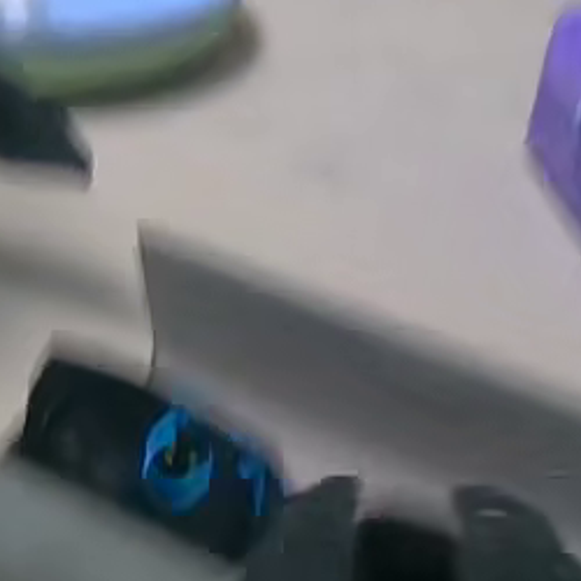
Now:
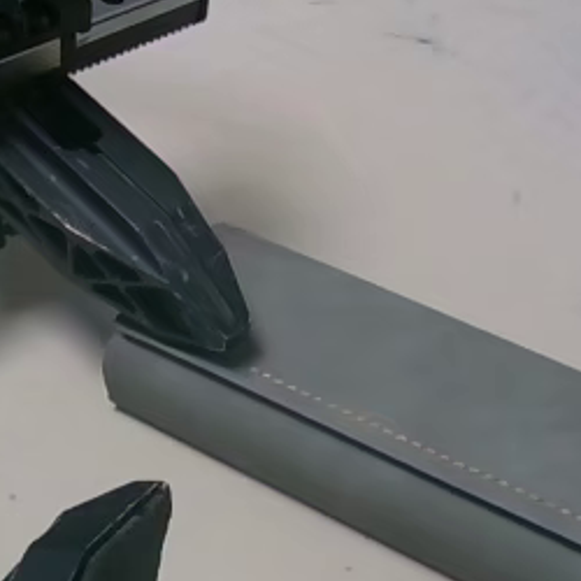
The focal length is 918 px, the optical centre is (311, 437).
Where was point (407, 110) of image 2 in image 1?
[308, 243]
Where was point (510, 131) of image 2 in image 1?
[412, 264]
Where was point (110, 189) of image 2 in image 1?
moved
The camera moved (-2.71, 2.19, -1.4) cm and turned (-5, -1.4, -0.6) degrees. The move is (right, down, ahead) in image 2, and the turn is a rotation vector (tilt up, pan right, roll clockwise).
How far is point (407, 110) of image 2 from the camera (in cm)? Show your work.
Match in image 1: (308, 243)
Lens distortion: small
Without the rotation = (308, 243) rotated by (5, 1.4, 0.6) degrees = (333, 158)
Disparity in x = 333 − 407 = -74 px
Pixels from centre = 333 − 311 = 22 px
Depth = (focal length × move right − pixels from centre × move ahead) ÷ disparity = (918 × (-2.71) − 22 × (-1.4)) ÷ (-74) = (-2487.78 − (-30.8)) ÷ (-74) = -2456.98 ÷ (-74) = 33.2 cm
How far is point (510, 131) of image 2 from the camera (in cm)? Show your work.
Match in image 1: (412, 264)
Lens distortion: small
Without the rotation = (412, 264) rotated by (5, 1.4, 0.6) degrees = (439, 180)
Disparity in x = 439 − 510 = -71 px
Pixels from centre = 439 − 311 = 128 px
Depth = (focal length × move right − pixels from centre × move ahead) ÷ disparity = (918 × (-2.71) − 128 × (-1.4)) ÷ (-71) = (-2487.78 − (-179.2)) ÷ (-71) = -2308.58 ÷ (-71) = 32.5 cm
